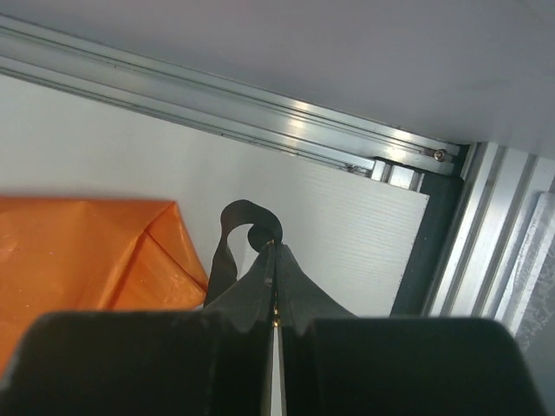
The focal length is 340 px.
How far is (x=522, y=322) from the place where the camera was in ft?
1.087

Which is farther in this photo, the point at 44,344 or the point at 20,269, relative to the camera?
the point at 20,269

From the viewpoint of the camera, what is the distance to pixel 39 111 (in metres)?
0.335

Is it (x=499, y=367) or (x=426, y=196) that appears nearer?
(x=499, y=367)

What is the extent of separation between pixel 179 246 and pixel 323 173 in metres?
0.149

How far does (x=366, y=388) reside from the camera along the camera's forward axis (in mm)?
29

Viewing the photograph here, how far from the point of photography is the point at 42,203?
0.324m

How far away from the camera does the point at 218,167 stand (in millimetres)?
326

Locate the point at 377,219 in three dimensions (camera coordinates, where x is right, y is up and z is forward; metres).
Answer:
(0.096, -0.007, 0.323)

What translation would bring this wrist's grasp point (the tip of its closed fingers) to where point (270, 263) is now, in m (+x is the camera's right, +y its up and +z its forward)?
(-0.001, 0.000, -0.031)

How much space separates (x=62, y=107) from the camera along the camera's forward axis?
334 millimetres

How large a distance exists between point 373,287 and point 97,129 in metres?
0.315

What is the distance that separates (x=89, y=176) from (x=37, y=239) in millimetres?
76

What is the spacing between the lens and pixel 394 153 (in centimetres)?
34.2

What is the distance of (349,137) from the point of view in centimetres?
34.2

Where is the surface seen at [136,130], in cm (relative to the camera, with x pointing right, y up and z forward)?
(-13.9, 8.2, 33.5)

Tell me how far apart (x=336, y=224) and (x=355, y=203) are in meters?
0.027

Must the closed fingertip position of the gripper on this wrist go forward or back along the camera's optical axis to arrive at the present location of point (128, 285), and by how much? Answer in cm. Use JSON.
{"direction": "forward", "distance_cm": 15.8}

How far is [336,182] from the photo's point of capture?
1.049 ft

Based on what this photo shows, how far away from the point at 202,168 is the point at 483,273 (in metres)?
0.294

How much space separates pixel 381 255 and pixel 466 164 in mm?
126

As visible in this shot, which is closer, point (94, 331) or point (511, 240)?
point (94, 331)

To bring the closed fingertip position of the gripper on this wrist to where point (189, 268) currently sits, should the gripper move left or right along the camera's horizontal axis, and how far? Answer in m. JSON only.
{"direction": "left", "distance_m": 0.079}

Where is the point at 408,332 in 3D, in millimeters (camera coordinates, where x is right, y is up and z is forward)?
(13, -11, 32)

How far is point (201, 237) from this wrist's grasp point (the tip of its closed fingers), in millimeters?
189
